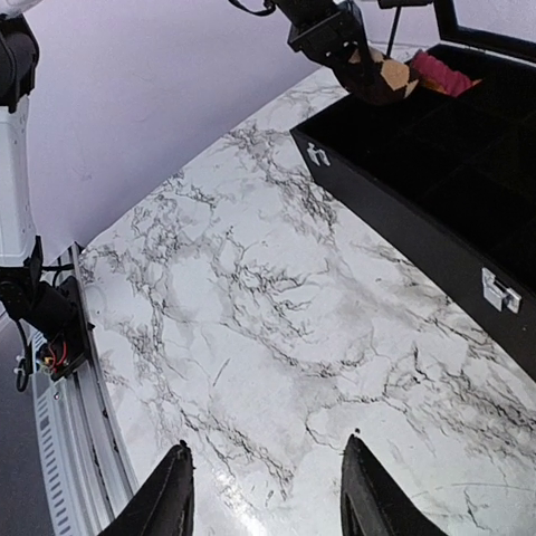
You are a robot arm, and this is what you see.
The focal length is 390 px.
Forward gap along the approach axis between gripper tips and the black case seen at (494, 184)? The along-axis distance from the fingertips to the black case seen at (494, 184) works out to 19.7 cm.
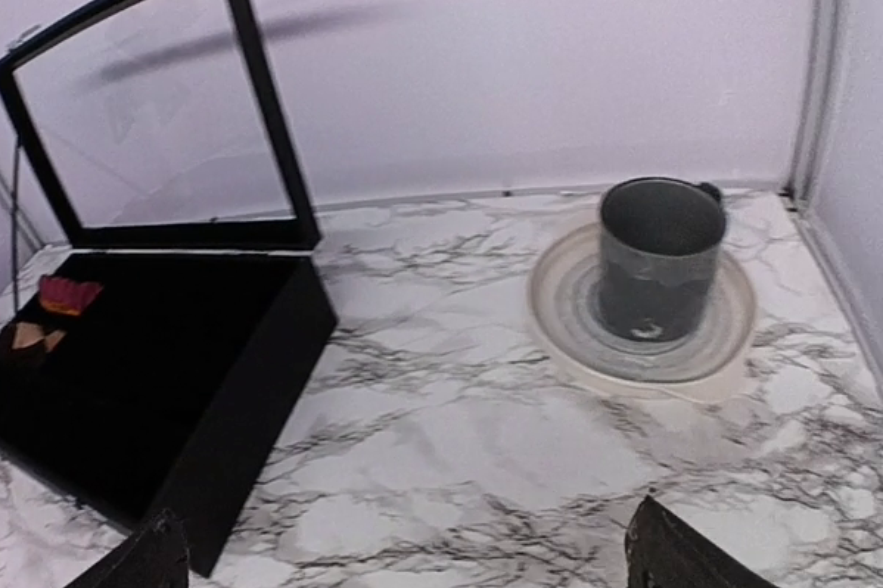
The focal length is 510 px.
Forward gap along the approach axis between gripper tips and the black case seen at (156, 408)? The along-axis distance from the fingertips to the black case seen at (156, 408) works out to 21.1 cm.
